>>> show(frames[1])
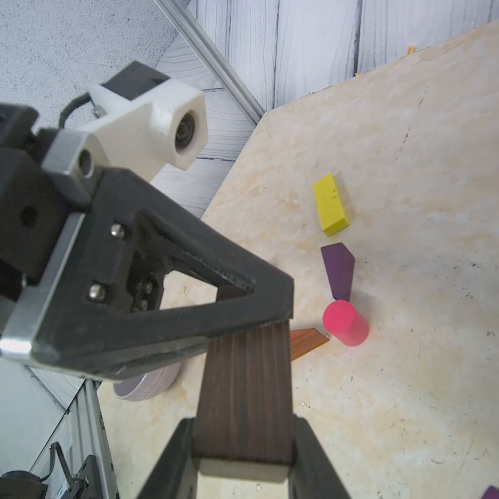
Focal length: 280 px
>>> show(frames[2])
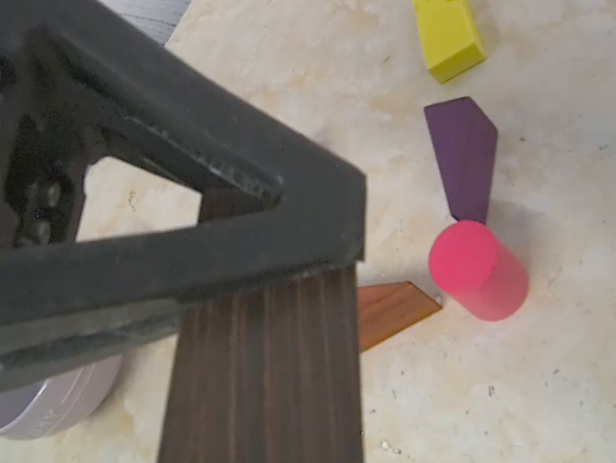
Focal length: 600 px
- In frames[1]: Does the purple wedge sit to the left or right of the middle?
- Right
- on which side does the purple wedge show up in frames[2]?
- Right
